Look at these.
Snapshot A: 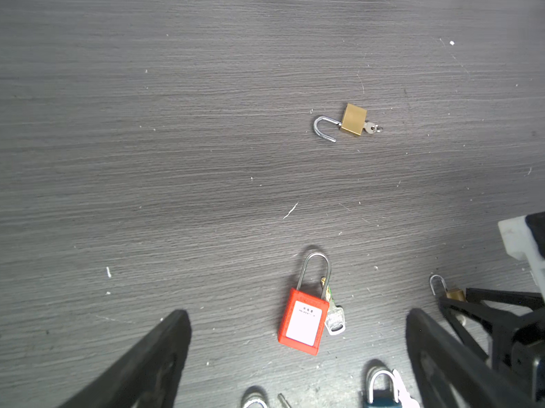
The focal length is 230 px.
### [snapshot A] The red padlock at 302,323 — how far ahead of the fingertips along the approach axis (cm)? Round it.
8

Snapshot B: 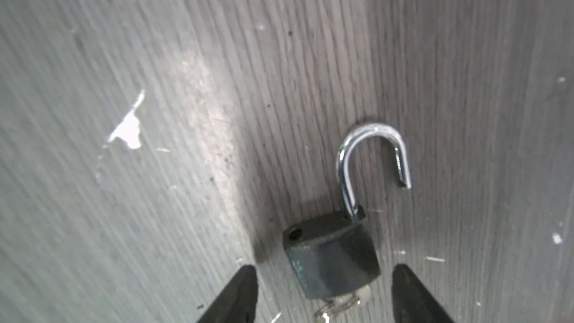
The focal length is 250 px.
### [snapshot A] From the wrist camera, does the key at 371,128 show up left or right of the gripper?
right

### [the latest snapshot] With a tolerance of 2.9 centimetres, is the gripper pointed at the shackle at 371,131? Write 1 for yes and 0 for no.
0

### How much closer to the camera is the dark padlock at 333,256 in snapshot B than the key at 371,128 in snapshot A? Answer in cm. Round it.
21

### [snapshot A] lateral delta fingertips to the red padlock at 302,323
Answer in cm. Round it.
1 right

